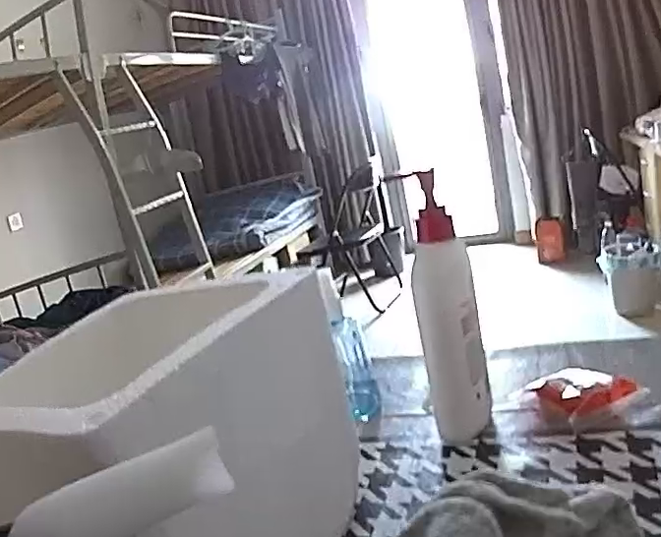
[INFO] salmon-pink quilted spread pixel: not in this picture
[INFO] Euclidean the red packet near (588, 394)–point (522, 126): 3.5m
[INFO] direct distance the white pump bottle near (450, 326)–point (143, 135): 2.1m
[INFO] depth reading for point (480, 234): 4.0m
